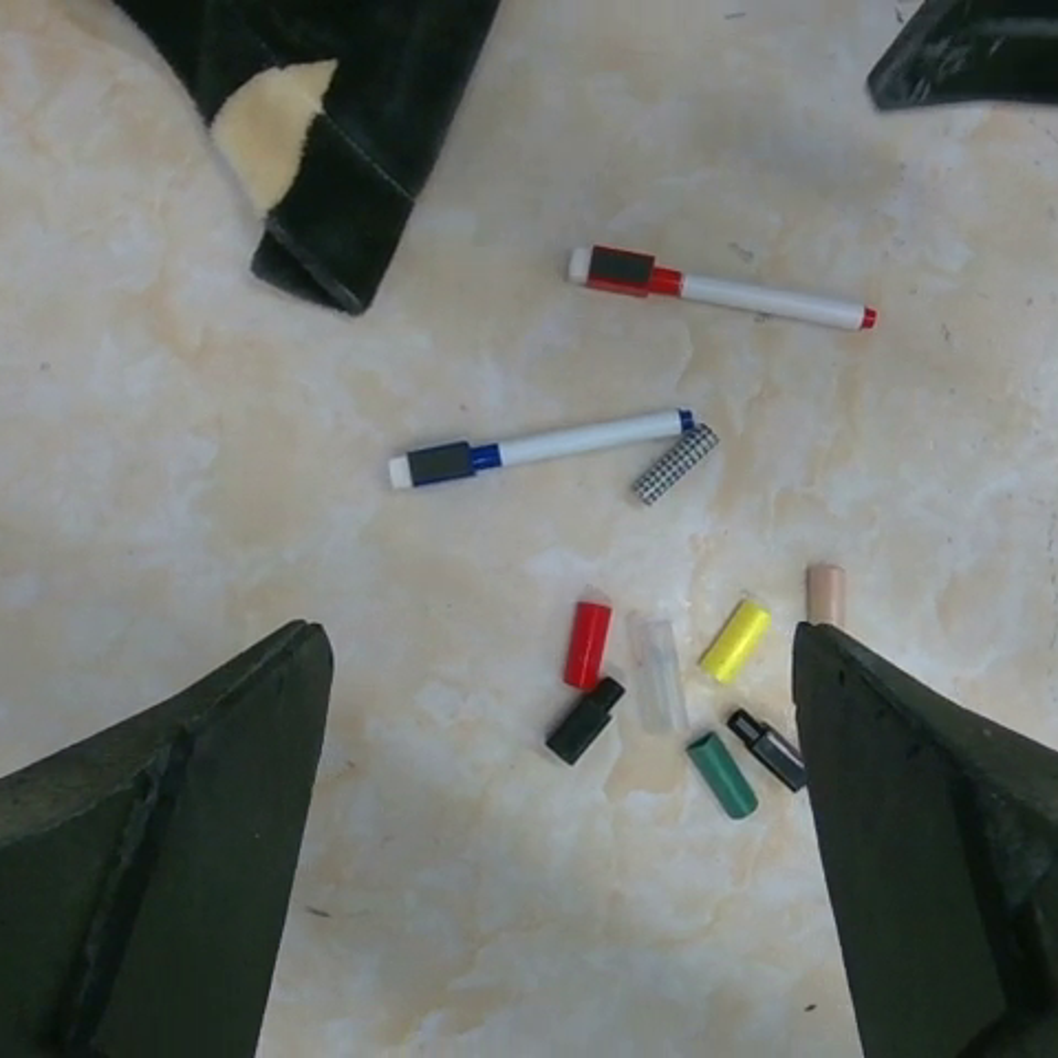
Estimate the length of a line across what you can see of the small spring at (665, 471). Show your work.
Actual span ≈ 3.6 cm
Edges: (637, 497), (711, 430)
Span in pixels = √((711 - 637)² + (497 - 430)²) = 100 px
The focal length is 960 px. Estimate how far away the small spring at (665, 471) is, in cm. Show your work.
Distance = focal length × actual span / span in pixels = 960 × 3.6 / 100 = 34.6 cm
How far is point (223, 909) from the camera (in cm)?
10.2
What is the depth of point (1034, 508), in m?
0.349
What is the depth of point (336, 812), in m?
0.350
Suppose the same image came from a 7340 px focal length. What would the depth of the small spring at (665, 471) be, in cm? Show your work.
Distance = focal length × actual span / span in pixels = 7340 × 3.6 / 100 = 264.2 cm
